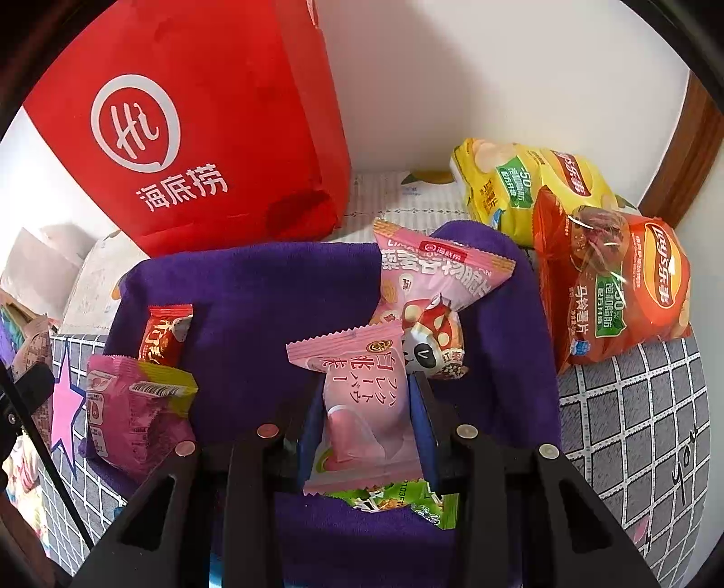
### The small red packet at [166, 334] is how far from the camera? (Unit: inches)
Around 6.9in.

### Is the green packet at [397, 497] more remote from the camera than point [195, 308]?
No.

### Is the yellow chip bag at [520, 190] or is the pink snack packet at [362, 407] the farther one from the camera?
The yellow chip bag.

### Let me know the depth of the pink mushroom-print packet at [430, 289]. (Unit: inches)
Around 5.3in.

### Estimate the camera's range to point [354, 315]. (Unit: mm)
Around 183mm.

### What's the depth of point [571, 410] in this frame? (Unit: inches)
Around 5.5in.

